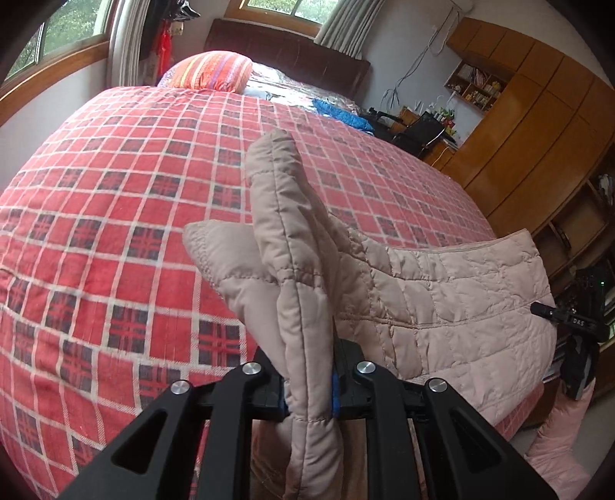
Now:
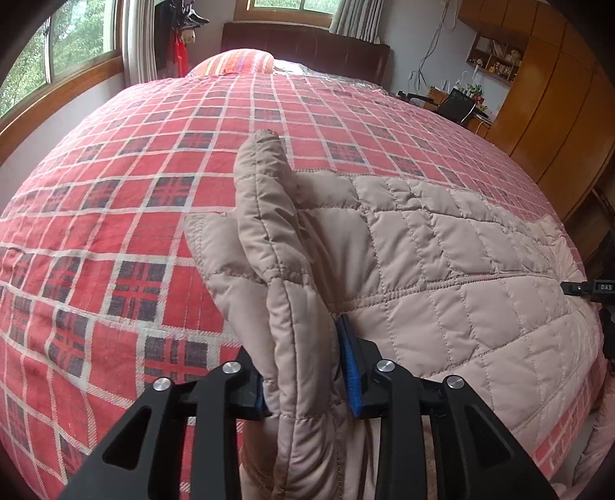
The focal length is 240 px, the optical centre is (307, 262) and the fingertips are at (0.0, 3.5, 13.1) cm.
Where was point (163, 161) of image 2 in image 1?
[138, 207]
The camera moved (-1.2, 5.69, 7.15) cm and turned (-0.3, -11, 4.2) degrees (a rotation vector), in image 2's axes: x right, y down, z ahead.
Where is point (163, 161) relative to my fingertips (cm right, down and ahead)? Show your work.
Same point in image 1: (138, 207)
Lens distortion: too large to triangulate
Depth by eye: about 22.2 cm
Right of the camera: about -16.5 cm
Down from the camera: about -11.6 cm
From the fingertips = (right, down, depth) - fingertips = (-16.5, -11.6, 22.2) - (0.0, 3.5, 13.1) = (-16.5, -15.1, 9.1) cm
Is that point where the fingertips would close? no
